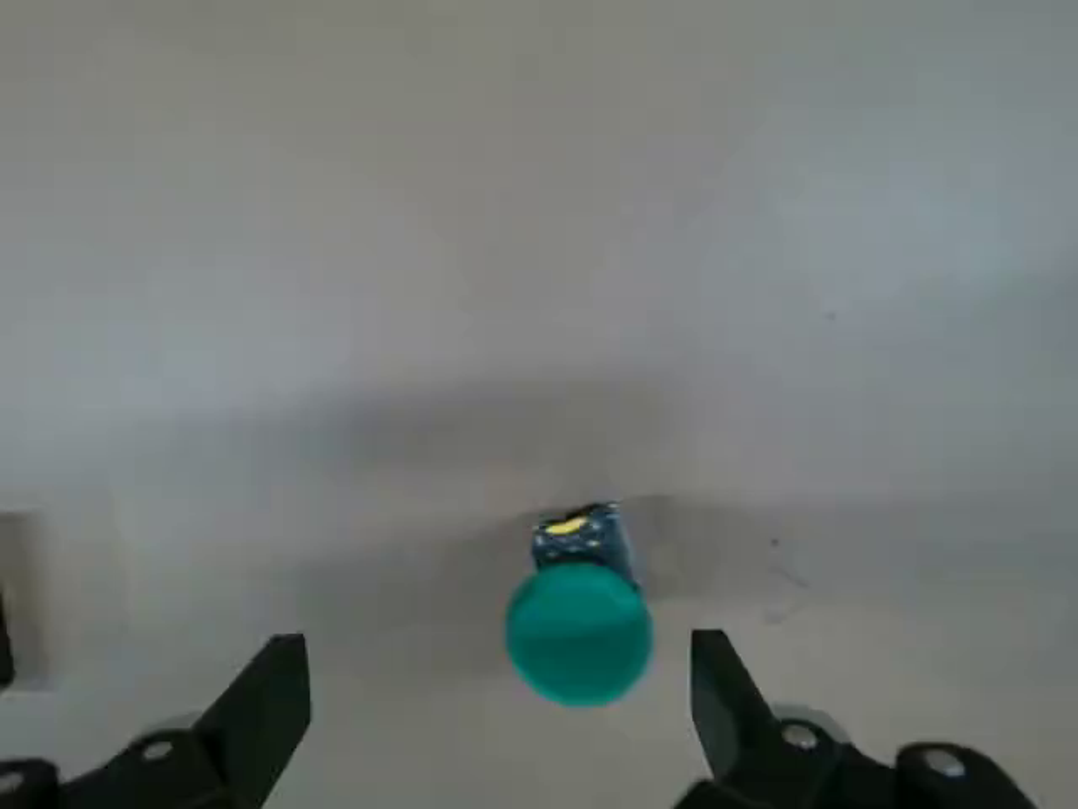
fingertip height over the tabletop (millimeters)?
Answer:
89mm.
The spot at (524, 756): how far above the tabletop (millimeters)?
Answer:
0mm.
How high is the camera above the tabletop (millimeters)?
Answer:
237mm.
